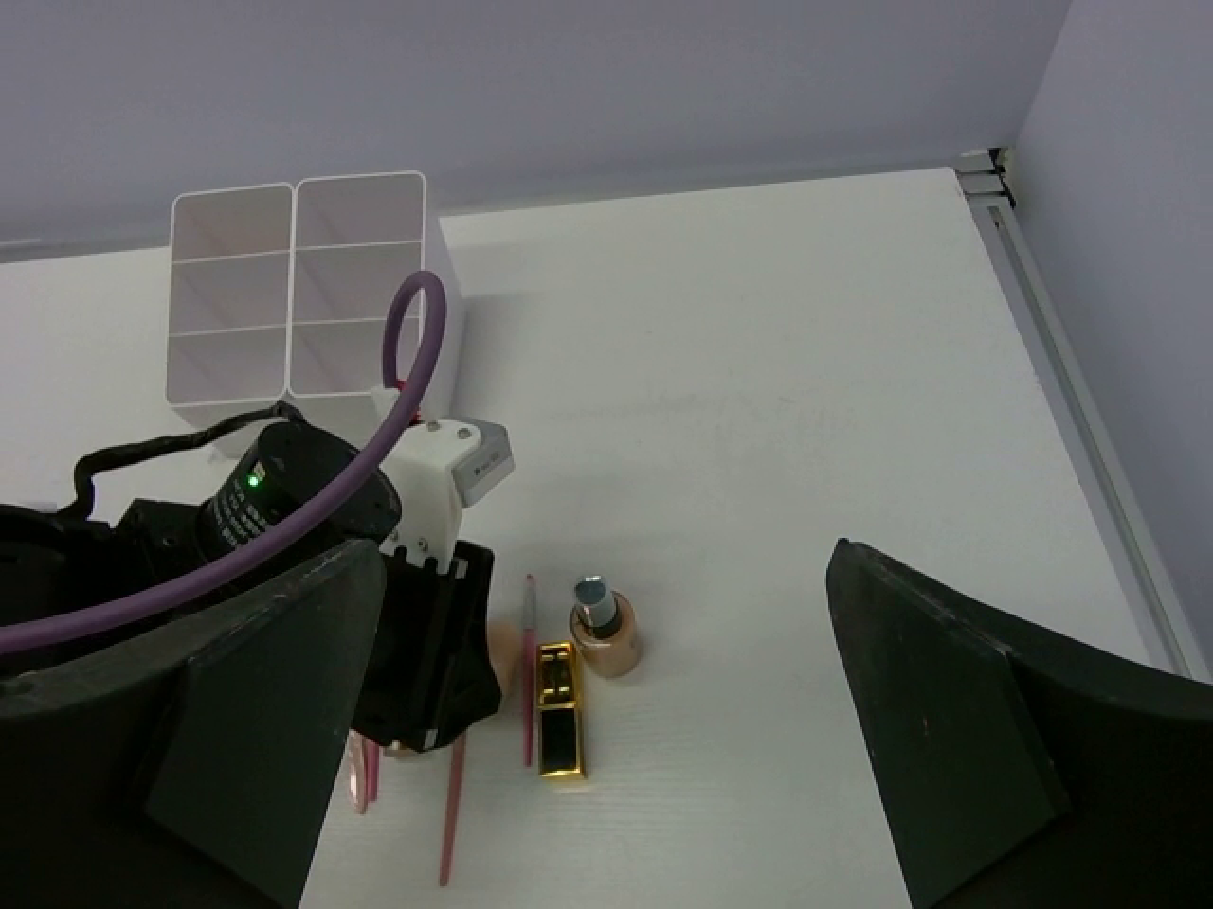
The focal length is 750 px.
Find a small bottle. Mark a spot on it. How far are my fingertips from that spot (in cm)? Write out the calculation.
Where the fingertips would meet: at (599, 556), depth ≈ 14.9 cm
Small bottle: at (603, 616), depth ≈ 38.7 cm
Forward = object depth − fingertip depth = 38.7 − 14.9 = 23.8 cm
Right of the fingertips ≈ 0.2 cm
Down from the fingertips ≈ 6.5 cm
Distance = √(forward² + right² + down²) = √(23.8² + 0.2² + 6.5²) = 24.7 cm
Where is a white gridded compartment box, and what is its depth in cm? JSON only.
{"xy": [289, 275], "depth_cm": 51.7}
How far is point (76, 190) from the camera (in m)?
0.719
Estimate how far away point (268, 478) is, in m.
0.234
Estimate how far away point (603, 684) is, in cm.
44.6
